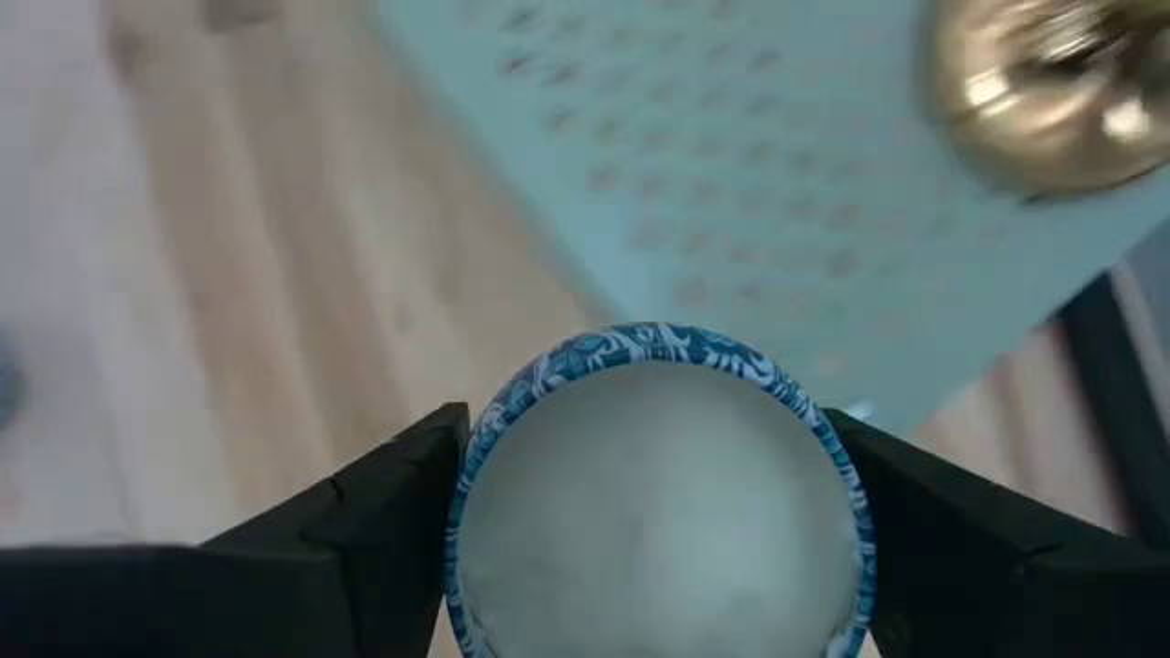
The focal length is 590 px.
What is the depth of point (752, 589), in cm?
7.9
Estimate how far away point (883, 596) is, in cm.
8.3
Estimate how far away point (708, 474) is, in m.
0.079
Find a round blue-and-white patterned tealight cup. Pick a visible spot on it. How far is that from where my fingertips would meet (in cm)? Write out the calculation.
Where the fingertips would meet: at (643, 431), depth ≈ 10.9 cm
Round blue-and-white patterned tealight cup: at (653, 494), depth ≈ 7.8 cm
Ahead = object depth - fingertip depth = 7.8 - 10.9 = -3.1 cm
Right of the fingertips ≈ -0.2 cm
Down from the fingertips ≈ 0.3 cm
Distance = √(ahead² + right² + down²) = √((-3.1)² + (-0.2)² + 0.3²) = 3.1 cm
